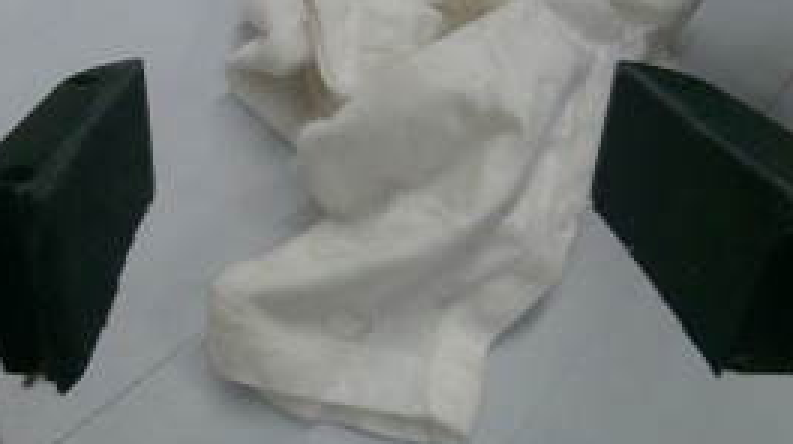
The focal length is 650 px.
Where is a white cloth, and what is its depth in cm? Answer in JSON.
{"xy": [464, 37], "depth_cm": 21.8}
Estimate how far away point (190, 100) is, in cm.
26.4
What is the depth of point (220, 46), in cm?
28.5
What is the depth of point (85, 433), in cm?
18.4
